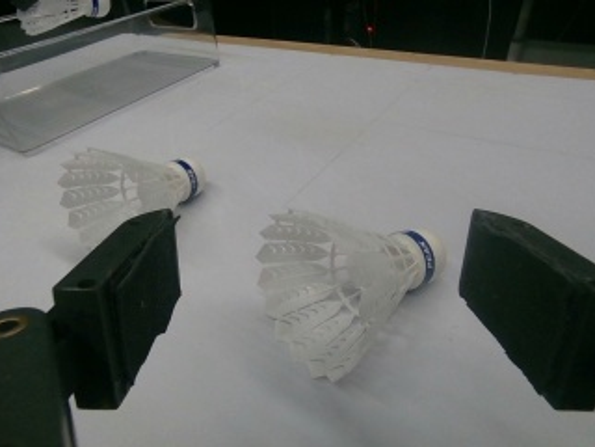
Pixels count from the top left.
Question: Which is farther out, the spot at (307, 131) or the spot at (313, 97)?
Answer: the spot at (313, 97)

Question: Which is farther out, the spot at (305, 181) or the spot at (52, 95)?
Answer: the spot at (52, 95)

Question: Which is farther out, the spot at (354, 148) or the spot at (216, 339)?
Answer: the spot at (354, 148)

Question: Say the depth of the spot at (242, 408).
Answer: approx. 14.8 centimeters

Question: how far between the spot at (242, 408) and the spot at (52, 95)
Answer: approx. 30.7 centimeters

